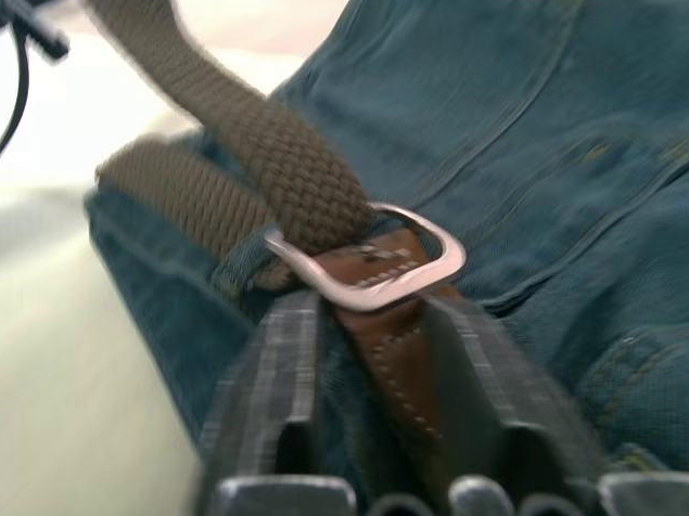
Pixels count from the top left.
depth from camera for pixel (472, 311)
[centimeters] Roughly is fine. Approx. 8 cm.
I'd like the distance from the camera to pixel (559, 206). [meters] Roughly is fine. Approx. 0.15 m.
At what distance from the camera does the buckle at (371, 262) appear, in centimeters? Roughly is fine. Approx. 10 cm.
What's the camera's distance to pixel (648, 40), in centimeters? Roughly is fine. Approx. 19 cm.
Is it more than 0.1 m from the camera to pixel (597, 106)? Yep.
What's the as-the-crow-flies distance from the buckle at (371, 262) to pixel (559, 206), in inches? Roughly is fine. Approx. 4 in.
